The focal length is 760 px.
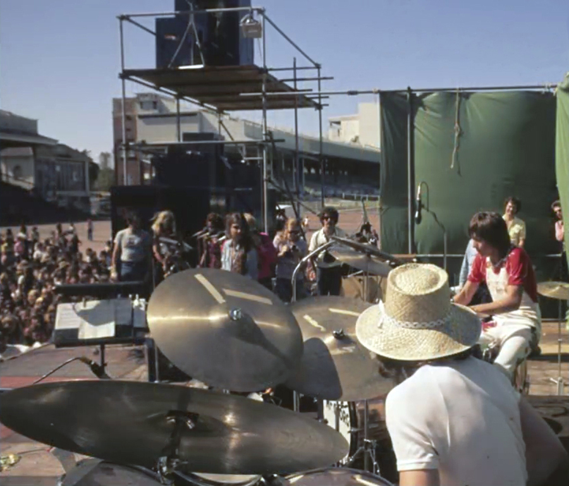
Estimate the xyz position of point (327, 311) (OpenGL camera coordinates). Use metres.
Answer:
(0.23, -0.38, -4.13)

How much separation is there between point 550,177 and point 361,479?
7.42 meters

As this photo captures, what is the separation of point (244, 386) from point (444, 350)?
58.3 inches

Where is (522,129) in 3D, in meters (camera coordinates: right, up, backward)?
(2.91, 1.39, -9.28)

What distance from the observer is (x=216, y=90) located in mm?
12734

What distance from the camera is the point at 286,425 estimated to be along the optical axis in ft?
7.68

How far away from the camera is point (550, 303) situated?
9.41m

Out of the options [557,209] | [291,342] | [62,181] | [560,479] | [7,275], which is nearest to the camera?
[560,479]

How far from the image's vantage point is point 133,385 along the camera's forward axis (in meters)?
2.14

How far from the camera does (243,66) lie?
10.6 metres

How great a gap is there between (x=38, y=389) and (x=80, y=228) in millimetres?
29914

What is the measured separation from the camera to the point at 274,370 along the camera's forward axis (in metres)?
3.54

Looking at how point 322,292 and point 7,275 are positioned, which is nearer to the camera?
point 322,292

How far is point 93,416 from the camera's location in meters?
2.23

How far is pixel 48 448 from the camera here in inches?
160

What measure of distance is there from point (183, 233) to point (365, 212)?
10.0 feet

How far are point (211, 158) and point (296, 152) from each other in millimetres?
1502

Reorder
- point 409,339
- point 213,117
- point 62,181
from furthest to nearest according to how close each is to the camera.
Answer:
point 62,181 > point 213,117 > point 409,339

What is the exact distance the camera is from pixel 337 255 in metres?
5.20

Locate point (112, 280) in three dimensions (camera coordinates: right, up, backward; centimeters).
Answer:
(-218, -47, -957)

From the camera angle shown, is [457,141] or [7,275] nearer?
[457,141]

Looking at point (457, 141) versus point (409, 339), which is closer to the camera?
point (409, 339)

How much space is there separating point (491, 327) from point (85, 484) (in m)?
3.16
